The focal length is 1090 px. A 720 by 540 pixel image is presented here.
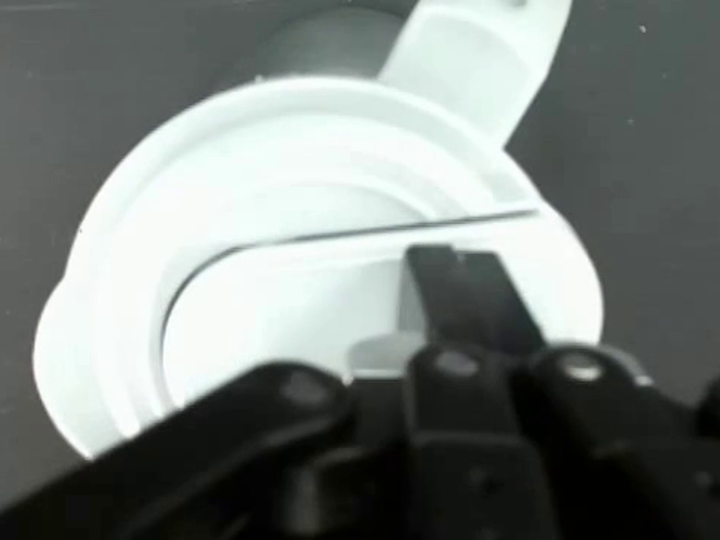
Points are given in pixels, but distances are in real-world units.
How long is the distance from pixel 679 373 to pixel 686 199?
2.68 inches

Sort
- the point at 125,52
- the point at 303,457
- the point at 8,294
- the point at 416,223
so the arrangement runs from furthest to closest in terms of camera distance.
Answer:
1. the point at 8,294
2. the point at 125,52
3. the point at 416,223
4. the point at 303,457

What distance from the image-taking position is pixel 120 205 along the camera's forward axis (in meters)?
0.177

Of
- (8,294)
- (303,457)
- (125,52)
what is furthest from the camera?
(8,294)

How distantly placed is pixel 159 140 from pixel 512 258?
60mm

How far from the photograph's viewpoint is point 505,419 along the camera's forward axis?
11.9 centimetres

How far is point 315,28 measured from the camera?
394 millimetres

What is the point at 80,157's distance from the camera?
41.5 cm

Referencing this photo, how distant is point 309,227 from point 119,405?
0.044m

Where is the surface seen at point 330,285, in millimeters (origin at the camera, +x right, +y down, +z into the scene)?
(-5, 2, 173)

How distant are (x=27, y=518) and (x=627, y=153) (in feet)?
1.130

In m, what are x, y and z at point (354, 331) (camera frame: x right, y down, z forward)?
(-0.001, 0.010, 0.175)

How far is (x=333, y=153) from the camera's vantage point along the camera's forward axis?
6.83 inches

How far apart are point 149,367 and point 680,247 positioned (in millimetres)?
287

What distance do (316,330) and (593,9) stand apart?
10.27 inches

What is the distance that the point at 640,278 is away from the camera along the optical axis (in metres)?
0.424

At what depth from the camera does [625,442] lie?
0.111 metres

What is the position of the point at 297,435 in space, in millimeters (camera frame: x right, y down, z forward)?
(-7, 17, 115)

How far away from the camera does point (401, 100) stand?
0.569 ft

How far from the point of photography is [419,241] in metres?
0.172

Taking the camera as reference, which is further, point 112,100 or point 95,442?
point 112,100

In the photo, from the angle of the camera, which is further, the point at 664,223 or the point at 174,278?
the point at 664,223
